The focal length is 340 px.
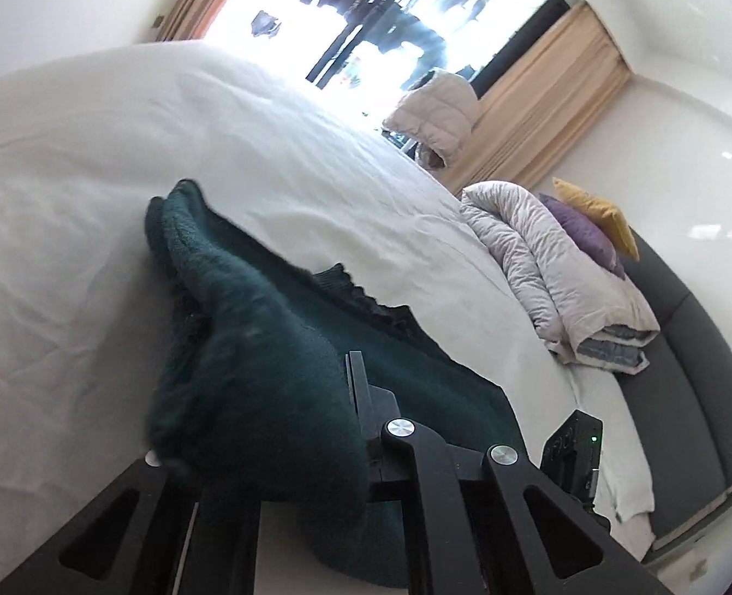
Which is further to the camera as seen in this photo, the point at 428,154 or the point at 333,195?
the point at 428,154

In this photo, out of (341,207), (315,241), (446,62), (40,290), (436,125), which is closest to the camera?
(40,290)

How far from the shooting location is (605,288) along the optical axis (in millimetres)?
897

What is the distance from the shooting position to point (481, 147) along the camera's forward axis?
6.806 feet

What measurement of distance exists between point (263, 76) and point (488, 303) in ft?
2.602

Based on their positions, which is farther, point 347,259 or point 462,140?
point 462,140

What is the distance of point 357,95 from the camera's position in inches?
113.89

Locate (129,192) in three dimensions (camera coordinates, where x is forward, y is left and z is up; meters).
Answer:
(0.212, 0.187, 0.082)

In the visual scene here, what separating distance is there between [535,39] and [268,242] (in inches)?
100.29

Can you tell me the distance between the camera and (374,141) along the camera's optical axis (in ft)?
3.566

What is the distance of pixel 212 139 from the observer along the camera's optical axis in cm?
35.2

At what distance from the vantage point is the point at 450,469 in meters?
0.066

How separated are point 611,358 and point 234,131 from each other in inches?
52.15

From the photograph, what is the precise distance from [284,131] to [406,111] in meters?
1.530

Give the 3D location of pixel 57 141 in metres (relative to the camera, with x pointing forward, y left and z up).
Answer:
(0.169, 0.255, 0.127)

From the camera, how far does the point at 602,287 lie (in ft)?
2.941

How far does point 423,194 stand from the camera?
1.029 metres
